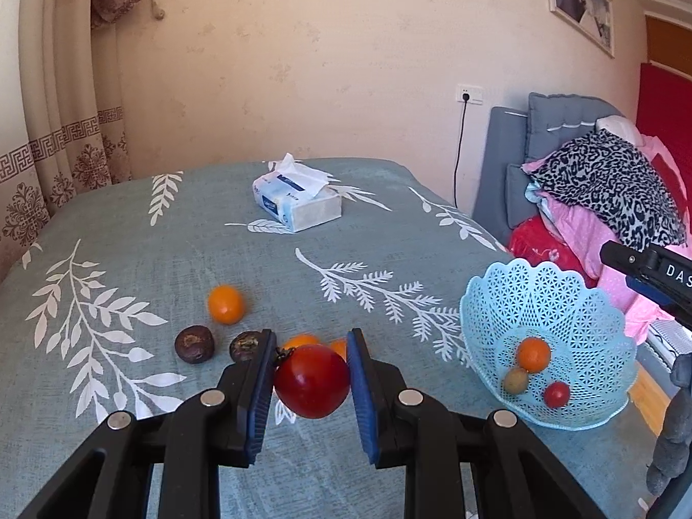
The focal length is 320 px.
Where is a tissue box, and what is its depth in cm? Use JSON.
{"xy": [278, 196], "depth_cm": 46.8}
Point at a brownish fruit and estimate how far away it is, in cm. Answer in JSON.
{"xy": [193, 343], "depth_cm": 27.0}
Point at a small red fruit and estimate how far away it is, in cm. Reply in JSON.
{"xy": [313, 378], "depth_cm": 10.2}
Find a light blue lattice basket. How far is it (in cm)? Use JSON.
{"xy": [520, 299], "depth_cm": 31.2}
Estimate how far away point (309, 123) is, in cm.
119.1
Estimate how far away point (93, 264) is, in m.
0.382
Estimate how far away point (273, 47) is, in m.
0.989
